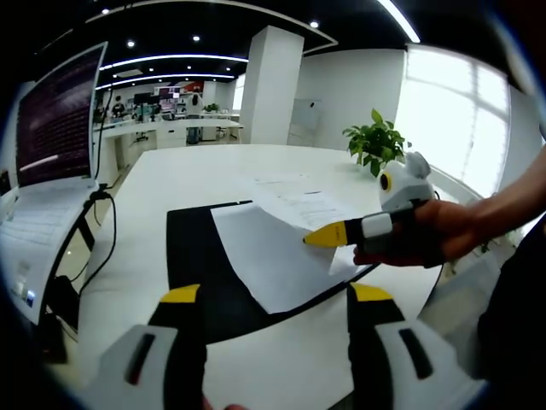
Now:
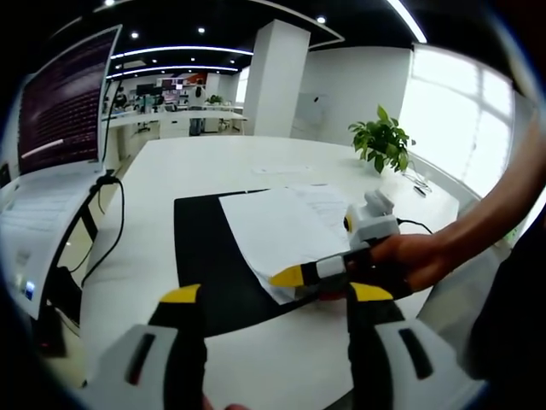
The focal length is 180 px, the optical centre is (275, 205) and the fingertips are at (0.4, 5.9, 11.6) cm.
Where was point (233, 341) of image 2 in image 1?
[232, 348]
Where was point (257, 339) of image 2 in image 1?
[256, 346]
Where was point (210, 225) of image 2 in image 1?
[201, 237]
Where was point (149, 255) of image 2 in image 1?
[142, 266]
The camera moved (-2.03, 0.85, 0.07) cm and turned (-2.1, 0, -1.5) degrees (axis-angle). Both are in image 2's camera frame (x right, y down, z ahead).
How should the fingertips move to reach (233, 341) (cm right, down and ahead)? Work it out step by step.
Match in image 1: (232, 348)
Lens distortion: too large to triangulate
Depth ≈ 16.4 cm
Right of the camera ≈ -5.0 cm
Down from the camera ≈ 16.1 cm
From the fingertips = (right, down, depth) - fingertips = (-5.0, 16.1, 16.4) - (0.4, 5.9, 11.6) = (-5.4, 10.2, 4.8) cm
If I closed now, would that point be between the fingertips? no
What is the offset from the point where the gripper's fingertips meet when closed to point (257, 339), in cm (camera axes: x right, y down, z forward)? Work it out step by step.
Match in image 1: (256, 346)
Lens distortion: too large to triangulate
Depth ≈ 17.2 cm
Right of the camera ≈ -2.2 cm
Down from the camera ≈ 16.2 cm
From the fingertips = (right, down, depth) - fingertips = (-2.2, 16.2, 17.2) - (0.4, 5.9, 11.6) = (-2.6, 10.3, 5.6) cm
If I closed now, would that point be between the fingertips? no
